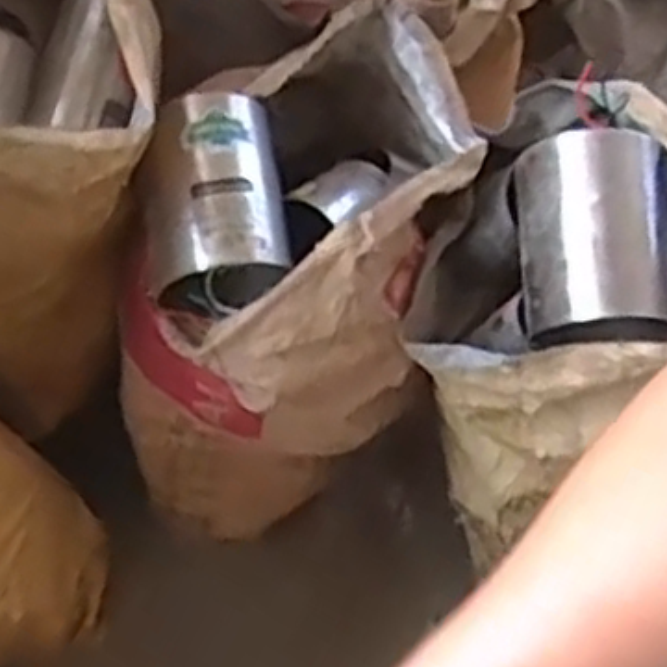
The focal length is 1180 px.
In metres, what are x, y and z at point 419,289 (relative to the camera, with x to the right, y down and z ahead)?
(0.076, -0.040, 1.082)

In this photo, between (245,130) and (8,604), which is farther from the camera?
(8,604)

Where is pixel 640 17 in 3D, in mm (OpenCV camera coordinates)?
(392, -409, 1570)

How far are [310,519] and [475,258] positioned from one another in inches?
17.66

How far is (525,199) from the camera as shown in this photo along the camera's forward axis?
104.5 cm

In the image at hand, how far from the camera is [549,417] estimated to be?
1.039 m

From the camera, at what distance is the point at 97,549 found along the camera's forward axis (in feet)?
4.353

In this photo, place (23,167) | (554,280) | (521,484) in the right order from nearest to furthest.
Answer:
(23,167)
(554,280)
(521,484)

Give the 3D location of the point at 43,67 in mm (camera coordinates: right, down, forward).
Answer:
(-251, -230, 999)

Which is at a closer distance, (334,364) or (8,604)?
(334,364)

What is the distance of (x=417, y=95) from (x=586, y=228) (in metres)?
0.247

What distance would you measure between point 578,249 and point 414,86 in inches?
10.40

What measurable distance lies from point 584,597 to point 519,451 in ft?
2.161

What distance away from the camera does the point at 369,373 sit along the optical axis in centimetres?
108.6

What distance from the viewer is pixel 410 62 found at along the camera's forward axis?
111.5 centimetres

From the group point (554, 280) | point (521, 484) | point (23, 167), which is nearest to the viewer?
point (23, 167)

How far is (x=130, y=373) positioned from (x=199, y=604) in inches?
13.58

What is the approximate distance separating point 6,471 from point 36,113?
1.125 ft

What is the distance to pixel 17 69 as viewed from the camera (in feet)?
3.087

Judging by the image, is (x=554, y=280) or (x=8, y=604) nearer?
(x=554, y=280)

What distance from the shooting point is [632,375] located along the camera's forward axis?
0.959 meters

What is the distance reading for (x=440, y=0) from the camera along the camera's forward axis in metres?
1.424

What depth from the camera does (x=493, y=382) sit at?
101.9cm
